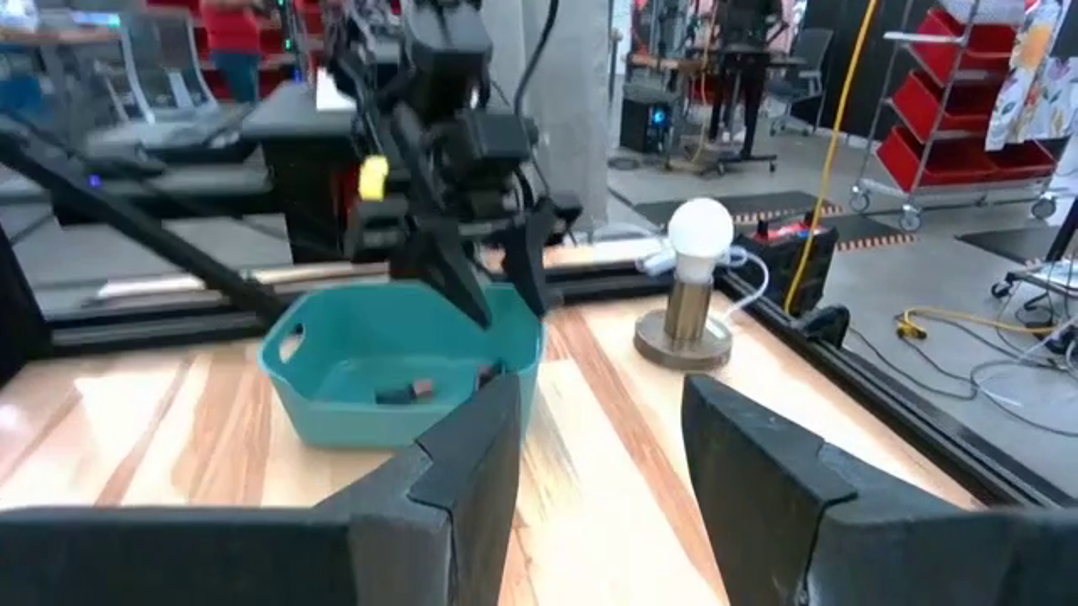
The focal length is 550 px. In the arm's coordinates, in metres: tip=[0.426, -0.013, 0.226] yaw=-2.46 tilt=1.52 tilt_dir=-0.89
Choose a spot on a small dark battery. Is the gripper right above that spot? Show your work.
Small dark battery: at (406, 391)
Spot straight below the gripper: below the image
Gap right in the image ≈ -0.133 m
Gap up in the image ≈ 0.317 m
Image right, in the arm's axes = (cos(yaw), sin(yaw)) = (cos(-2.46), sin(-2.46)) = (-0.777, -0.630)
Image up, in the arm's axes = (-sin(yaw), cos(yaw)) = (0.630, -0.777)
Move = gap right * image right + gap up * image up = -0.133 * (-0.777, -0.630) + 0.317 * (0.630, -0.777) = (0.303, -0.163) m
New position = tip + move = (0.426, -0.013) + (0.303, -0.163) = (0.729, -0.176) m
Length of the move = sqrt(0.303^2 + (-0.163)^2) = 0.344 m
Lined up (within 0.02 m)? 0.344 >= 0.02, so no
